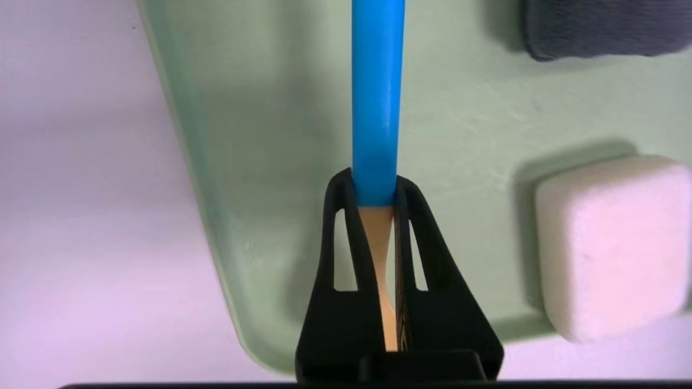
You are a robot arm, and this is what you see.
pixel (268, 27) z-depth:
14.4 cm
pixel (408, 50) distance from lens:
15.1 cm
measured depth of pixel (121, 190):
16.3 cm
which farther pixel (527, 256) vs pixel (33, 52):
Pixel (527, 256)
